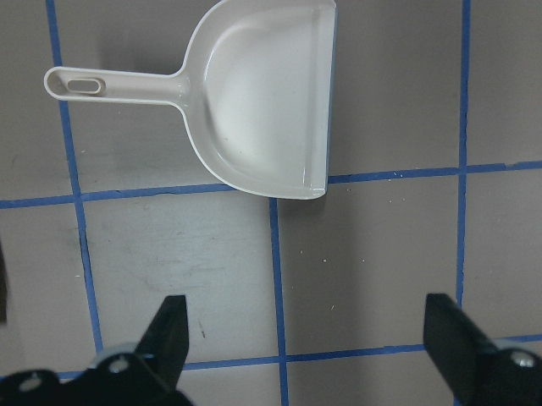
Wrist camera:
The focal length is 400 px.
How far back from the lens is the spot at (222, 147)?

48.1 cm.

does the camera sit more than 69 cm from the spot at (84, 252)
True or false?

False.

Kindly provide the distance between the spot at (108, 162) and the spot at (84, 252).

12.0 cm.

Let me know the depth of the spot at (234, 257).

50.8 cm.

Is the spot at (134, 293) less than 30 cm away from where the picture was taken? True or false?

False.

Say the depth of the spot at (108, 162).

48.1 cm.

